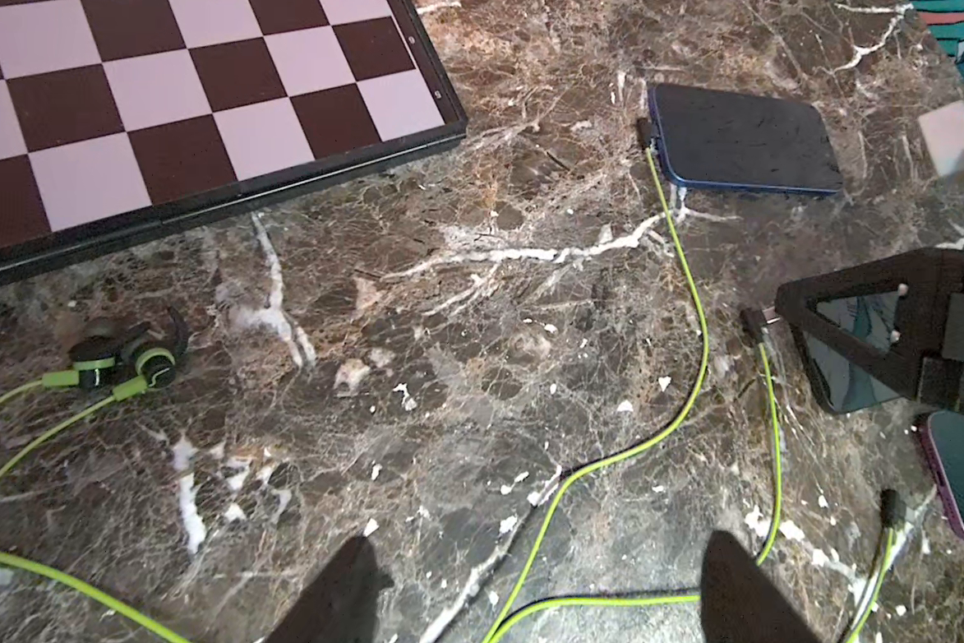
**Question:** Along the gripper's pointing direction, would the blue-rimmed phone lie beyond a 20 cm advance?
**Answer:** yes

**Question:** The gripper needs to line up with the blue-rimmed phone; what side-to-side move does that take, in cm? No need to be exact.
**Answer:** right by 14 cm

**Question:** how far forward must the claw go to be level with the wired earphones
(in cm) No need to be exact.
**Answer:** 10 cm

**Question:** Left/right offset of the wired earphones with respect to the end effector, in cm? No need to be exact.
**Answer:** left by 14 cm

